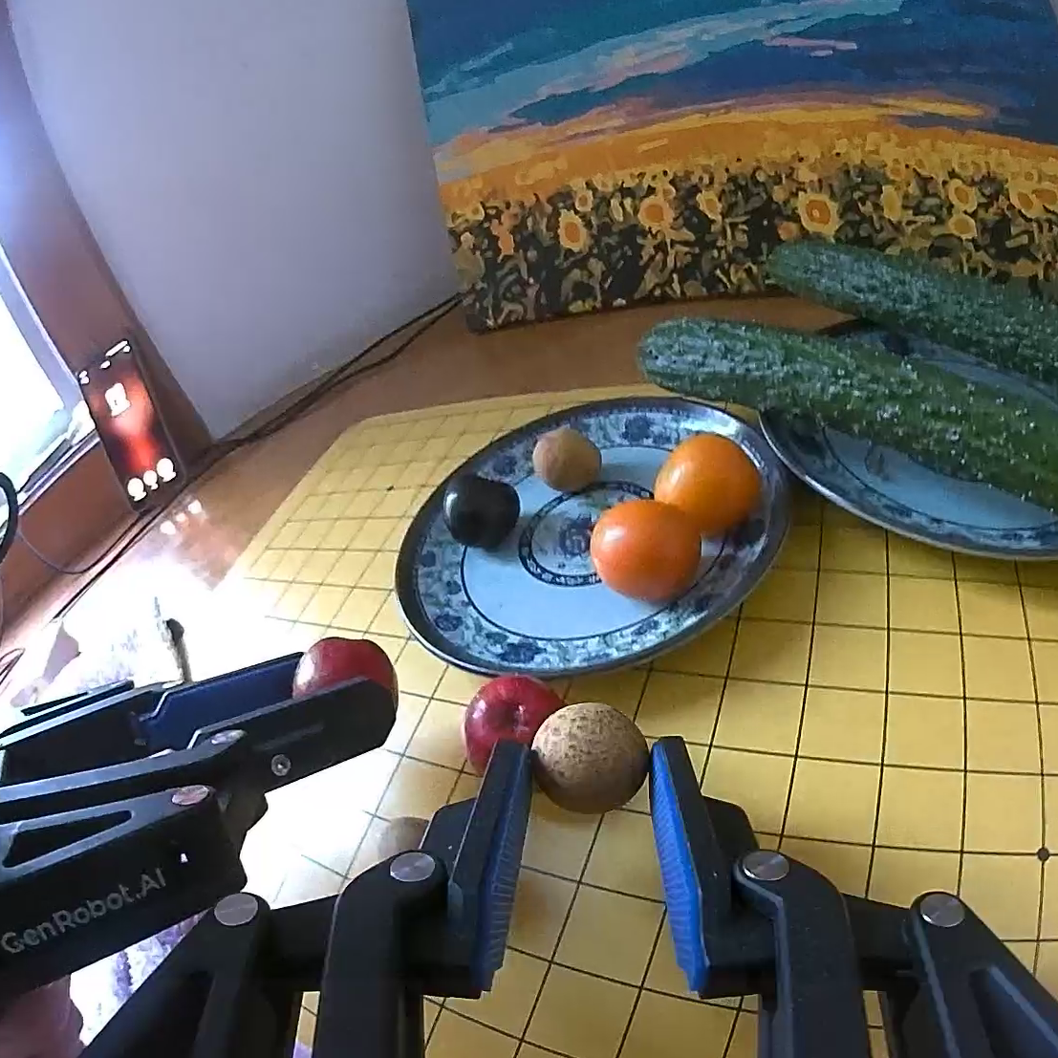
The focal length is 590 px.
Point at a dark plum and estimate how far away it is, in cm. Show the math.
Location: (483, 509)
Opposite edges: (444, 492), (513, 529)
Apparent size = sqrt((513 - 444)^2 + (529 - 492)^2) = 78 px
Actual size ≈ 3.0 cm
Distance from the camera = focal length * actual size / apparent size = 590 * 3.0 / 78 = 22.7 cm
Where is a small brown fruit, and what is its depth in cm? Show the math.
Location: (566, 460)
Opposite edges: (538, 440), (594, 482)
Apparent size = sqrt((594 - 538)^2 + (482 - 440)^2) = 70 px
Actual size ≈ 2.8 cm
Distance from the camera = focal length * actual size / apparent size = 590 * 2.8 / 70 = 23.6 cm
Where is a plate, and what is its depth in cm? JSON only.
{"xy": [497, 622], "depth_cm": 20.0}
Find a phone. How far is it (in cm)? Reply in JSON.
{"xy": [131, 421], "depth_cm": 40.0}
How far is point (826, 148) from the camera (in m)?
0.272
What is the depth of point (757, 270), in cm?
33.5
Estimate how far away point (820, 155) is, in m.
0.277
